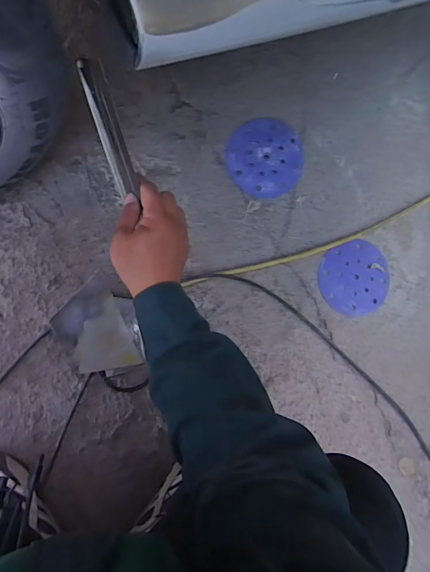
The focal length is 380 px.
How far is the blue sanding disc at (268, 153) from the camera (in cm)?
70.5
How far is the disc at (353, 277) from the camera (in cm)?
73.0
